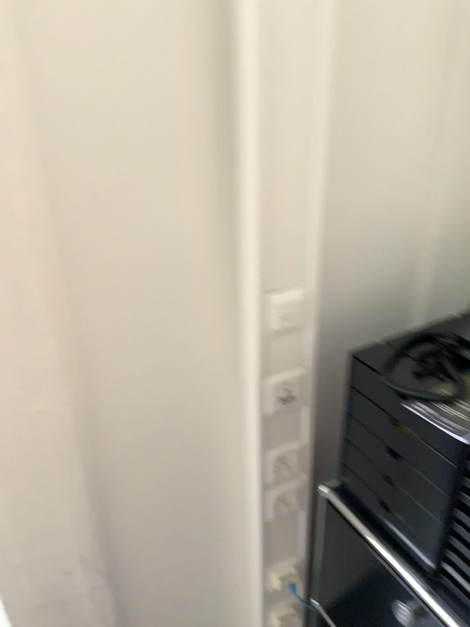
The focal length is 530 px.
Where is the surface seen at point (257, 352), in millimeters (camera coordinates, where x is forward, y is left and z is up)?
(967, -42, -84)

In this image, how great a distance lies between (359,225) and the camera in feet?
3.27

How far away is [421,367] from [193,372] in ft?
1.32

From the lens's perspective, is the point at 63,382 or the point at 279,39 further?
the point at 63,382

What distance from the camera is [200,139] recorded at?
806 millimetres

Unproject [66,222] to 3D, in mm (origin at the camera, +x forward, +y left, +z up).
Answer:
(778, 248, 124)

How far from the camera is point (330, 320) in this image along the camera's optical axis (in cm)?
104

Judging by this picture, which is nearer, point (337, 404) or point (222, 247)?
point (222, 247)

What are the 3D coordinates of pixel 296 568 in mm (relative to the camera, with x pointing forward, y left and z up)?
(1208, -143, -600)

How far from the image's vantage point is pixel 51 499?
943 mm

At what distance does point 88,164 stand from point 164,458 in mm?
583

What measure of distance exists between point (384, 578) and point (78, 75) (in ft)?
3.06

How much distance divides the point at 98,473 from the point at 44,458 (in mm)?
118

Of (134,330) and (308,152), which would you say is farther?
(134,330)

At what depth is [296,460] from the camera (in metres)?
1.10

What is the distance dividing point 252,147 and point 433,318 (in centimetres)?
58

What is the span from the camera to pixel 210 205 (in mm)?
853

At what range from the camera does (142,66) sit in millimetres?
730

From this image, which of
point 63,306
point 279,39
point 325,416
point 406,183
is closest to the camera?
point 279,39

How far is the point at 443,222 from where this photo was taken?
107 centimetres

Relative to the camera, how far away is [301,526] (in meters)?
1.17

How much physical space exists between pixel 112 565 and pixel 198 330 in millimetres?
561

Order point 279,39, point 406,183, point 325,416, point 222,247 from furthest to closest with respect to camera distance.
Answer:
point 325,416 → point 406,183 → point 222,247 → point 279,39
